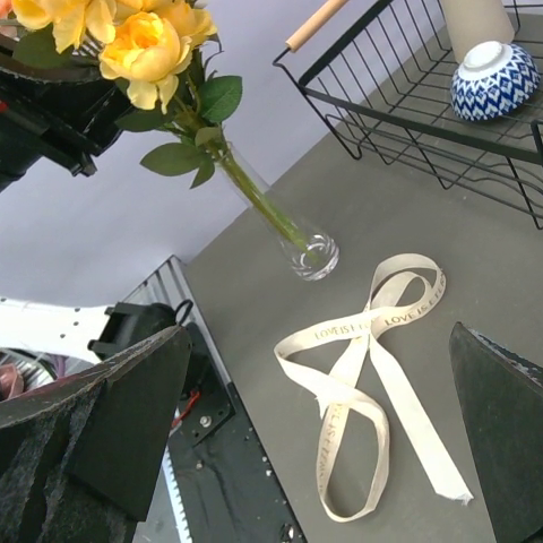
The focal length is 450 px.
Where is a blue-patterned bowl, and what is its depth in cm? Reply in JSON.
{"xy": [497, 78], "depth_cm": 54.7}
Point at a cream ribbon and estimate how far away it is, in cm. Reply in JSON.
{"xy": [338, 396], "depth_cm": 47.9}
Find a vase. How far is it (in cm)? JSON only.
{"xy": [311, 251], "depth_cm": 58.4}
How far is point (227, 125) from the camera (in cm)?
76.8
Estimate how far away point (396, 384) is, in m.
0.46
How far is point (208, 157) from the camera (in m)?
0.43
